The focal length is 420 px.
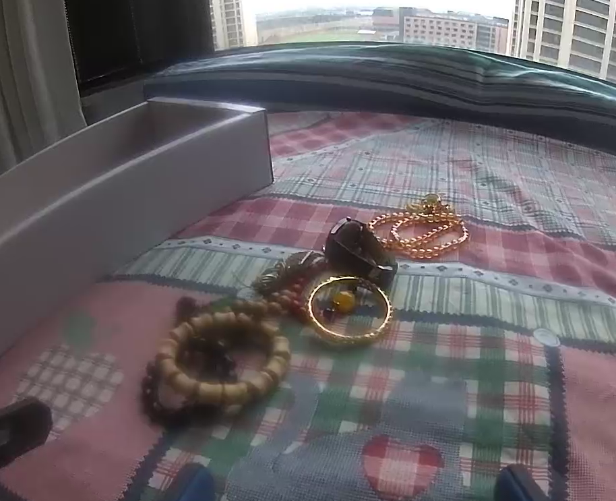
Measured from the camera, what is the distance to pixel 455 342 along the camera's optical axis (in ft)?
1.023

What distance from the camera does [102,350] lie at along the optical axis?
345mm

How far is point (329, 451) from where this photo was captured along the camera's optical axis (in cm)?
24.4

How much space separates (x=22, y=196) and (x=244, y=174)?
1.300 feet

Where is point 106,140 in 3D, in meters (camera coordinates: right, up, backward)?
(-0.359, 0.214, -0.668)

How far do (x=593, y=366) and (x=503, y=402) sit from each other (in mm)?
98

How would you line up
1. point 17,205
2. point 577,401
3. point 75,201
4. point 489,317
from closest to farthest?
point 577,401 → point 489,317 → point 75,201 → point 17,205

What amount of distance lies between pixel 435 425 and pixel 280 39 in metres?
1.018

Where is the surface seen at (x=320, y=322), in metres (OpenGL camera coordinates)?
(0.011, -0.061, -0.350)

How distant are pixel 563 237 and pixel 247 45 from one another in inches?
36.31

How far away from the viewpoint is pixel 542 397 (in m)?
0.255

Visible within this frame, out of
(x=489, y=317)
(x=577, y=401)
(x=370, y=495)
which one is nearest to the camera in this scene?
(x=370, y=495)

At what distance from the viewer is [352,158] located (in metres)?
0.643

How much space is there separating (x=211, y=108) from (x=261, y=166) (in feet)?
0.393

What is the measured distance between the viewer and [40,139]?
95.0 cm

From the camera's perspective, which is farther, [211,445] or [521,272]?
[521,272]

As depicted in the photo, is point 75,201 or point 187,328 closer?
point 187,328

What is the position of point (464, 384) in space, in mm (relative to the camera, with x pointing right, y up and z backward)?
(115, -96, -277)

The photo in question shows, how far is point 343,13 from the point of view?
92.8 cm

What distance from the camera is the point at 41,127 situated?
0.929 m

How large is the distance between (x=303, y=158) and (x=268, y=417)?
0.465m

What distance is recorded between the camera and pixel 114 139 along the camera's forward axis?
2.230ft

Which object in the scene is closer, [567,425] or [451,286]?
[567,425]
